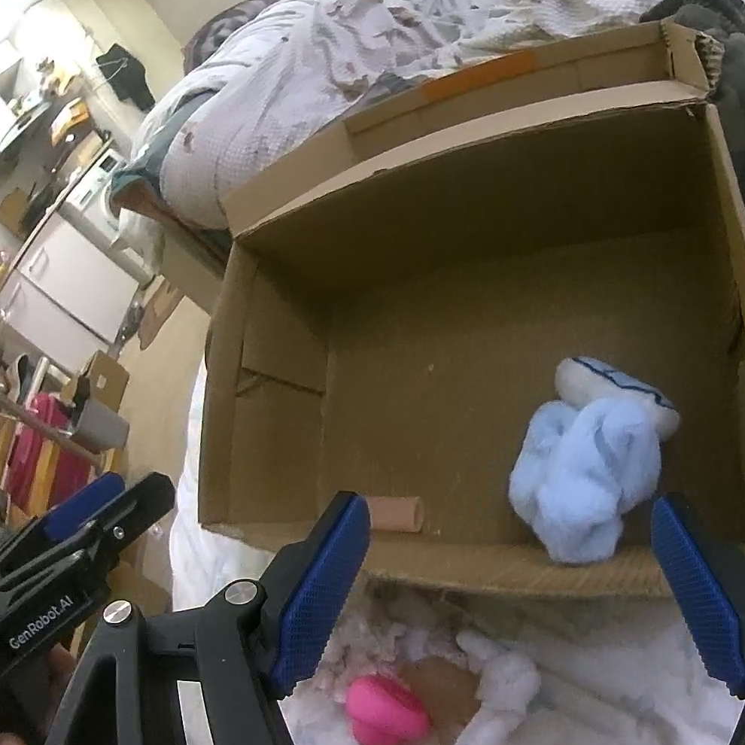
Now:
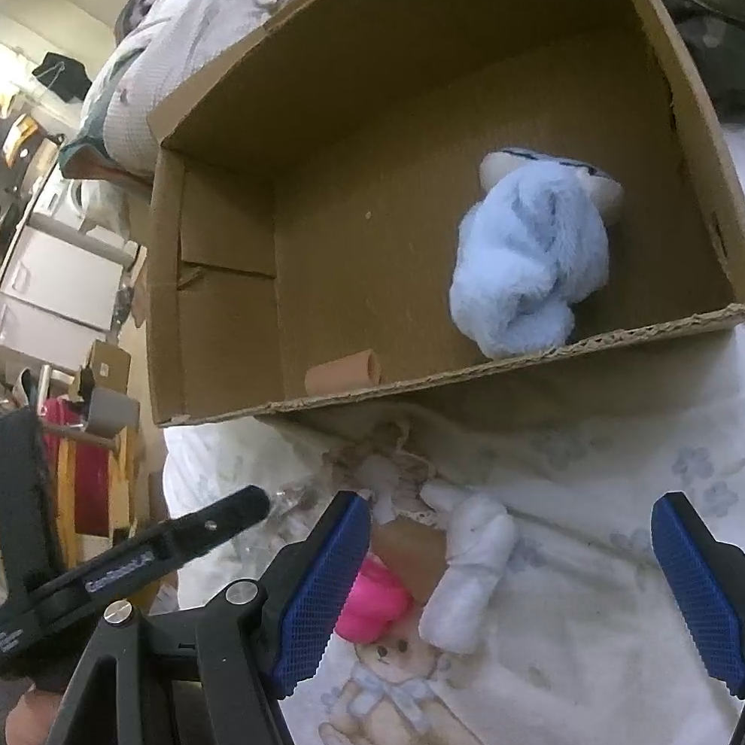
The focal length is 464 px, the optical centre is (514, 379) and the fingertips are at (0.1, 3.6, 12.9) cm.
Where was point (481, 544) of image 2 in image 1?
[510, 693]
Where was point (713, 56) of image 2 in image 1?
out of view
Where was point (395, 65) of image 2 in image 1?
[482, 230]
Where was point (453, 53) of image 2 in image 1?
[539, 231]
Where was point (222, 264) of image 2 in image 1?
[278, 375]
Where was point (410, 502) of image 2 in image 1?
[444, 643]
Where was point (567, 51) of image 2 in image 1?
[644, 251]
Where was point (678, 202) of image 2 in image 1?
[720, 424]
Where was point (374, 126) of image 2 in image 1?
[446, 276]
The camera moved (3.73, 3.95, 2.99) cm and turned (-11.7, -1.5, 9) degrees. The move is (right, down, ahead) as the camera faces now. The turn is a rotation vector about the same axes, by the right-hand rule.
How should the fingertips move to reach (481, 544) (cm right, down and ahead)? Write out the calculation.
Same point in image 1: (510, 693)
Lens distortion: too large to triangulate
Depth ≈ 17.5 cm
Right of the camera ≈ -1.3 cm
Down from the camera ≈ 6.6 cm
From the fingertips = (right, down, depth) - fingertips = (-1.3, 6.6, 17.5) - (0.1, 3.6, 12.9) = (-1.4, 3.0, 4.6) cm
Between the fingers? no
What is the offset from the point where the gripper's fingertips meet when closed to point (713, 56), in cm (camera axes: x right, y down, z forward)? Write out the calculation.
Same point in image 1: out of view, so can't triangulate
Depth ≈ 16.8 cm
Right of the camera ≈ 9.6 cm
Down from the camera ≈ -15.6 cm
From the fingertips = (right, down, depth) - fingertips = (9.6, -15.6, 16.8) - (0.1, 3.6, 12.9) = (9.5, -19.2, 3.9) cm
Between the fingers? no
